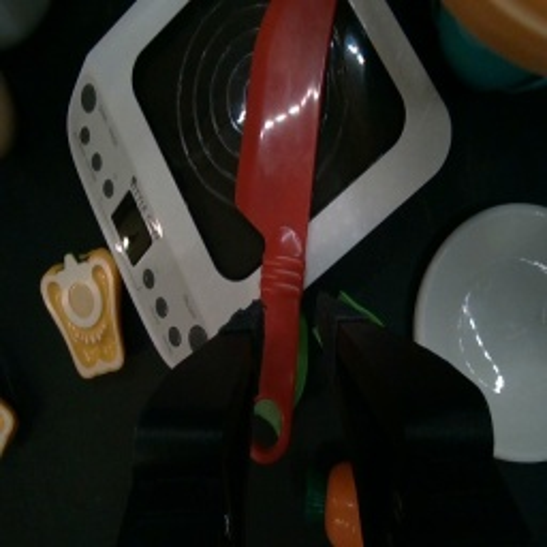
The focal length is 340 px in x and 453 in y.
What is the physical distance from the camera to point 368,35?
161 millimetres

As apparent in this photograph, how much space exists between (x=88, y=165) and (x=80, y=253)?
0.155ft

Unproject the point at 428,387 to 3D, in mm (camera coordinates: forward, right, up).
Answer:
(76, 35, -20)

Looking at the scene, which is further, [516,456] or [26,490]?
[26,490]

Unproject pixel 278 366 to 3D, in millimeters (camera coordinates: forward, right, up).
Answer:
(161, 2, -34)

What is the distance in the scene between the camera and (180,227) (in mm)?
179

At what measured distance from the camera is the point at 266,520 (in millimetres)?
193

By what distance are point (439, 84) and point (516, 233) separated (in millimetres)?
73

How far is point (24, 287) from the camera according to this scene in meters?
0.227

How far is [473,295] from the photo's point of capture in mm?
174

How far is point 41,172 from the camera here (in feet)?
0.750

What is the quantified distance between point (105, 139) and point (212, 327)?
4.06 inches

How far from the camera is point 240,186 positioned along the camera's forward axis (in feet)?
0.554

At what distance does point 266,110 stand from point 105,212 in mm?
106

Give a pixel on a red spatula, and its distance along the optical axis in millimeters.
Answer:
(285,150), 164 millimeters

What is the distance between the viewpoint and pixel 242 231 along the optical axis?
173 millimetres

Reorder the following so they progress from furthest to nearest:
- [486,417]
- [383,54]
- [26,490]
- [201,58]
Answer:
[26,490], [201,58], [383,54], [486,417]

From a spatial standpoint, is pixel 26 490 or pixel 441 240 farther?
pixel 26 490

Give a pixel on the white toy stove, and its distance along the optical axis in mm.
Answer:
(129,129), 185 mm
